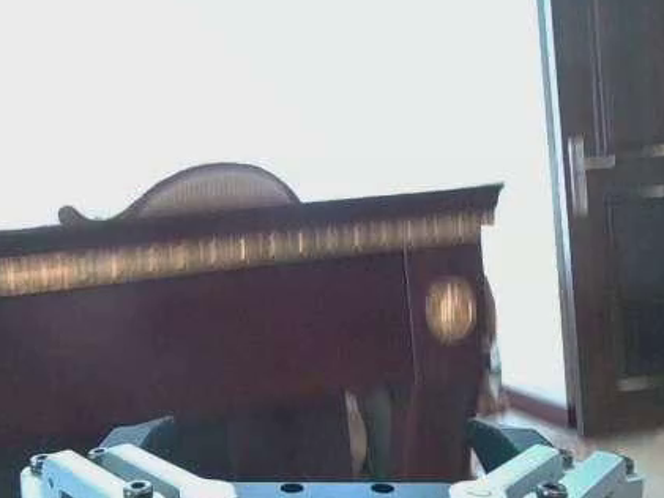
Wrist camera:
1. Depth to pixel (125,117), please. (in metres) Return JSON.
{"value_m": 2.598}
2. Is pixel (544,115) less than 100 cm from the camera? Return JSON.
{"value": false}
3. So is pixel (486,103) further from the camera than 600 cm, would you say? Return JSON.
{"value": false}
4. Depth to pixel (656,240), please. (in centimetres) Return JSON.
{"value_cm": 209.5}
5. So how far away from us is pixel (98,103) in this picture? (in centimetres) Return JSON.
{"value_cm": 256.3}
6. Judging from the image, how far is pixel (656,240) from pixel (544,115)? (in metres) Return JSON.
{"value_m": 0.553}
